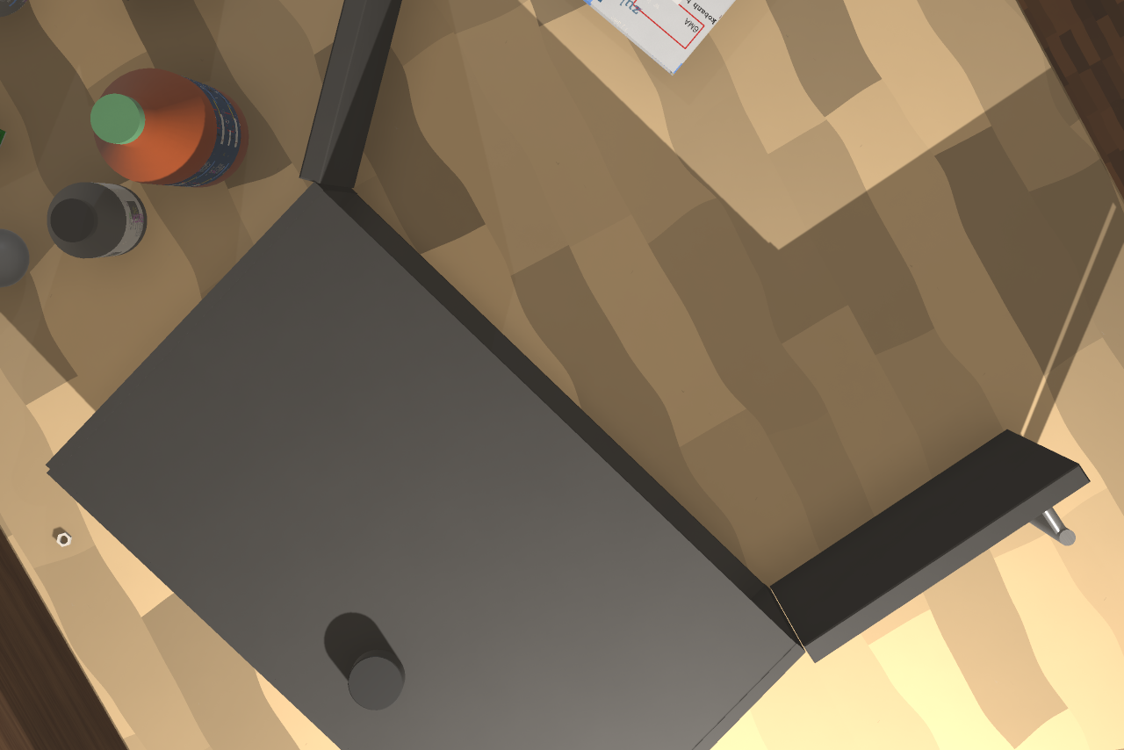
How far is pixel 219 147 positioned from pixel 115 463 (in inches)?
9.34

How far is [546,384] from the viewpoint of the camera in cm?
162.8

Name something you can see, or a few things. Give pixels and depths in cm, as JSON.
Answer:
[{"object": "bottle", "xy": [169, 130], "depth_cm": 139.6}]

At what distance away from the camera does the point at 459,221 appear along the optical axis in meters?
1.63

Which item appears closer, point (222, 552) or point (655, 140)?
point (222, 552)

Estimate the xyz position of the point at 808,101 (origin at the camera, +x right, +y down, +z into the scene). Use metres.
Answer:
(0.183, -0.203, 1.621)

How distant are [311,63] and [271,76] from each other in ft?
0.10

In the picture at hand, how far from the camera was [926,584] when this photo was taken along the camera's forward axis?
1.41m

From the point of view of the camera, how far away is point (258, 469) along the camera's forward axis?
4.617 ft

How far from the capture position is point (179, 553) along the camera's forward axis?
1.41 meters

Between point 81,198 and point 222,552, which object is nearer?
point 222,552

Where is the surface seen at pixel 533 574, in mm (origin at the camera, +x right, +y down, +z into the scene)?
(-18, 129, 1412)

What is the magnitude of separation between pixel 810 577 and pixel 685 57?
1.278 feet

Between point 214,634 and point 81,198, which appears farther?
point 214,634

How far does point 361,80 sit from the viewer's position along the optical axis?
1.48 metres

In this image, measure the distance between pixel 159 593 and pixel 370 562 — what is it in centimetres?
30.0

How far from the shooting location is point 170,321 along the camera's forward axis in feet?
5.36

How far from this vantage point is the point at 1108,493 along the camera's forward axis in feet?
5.39
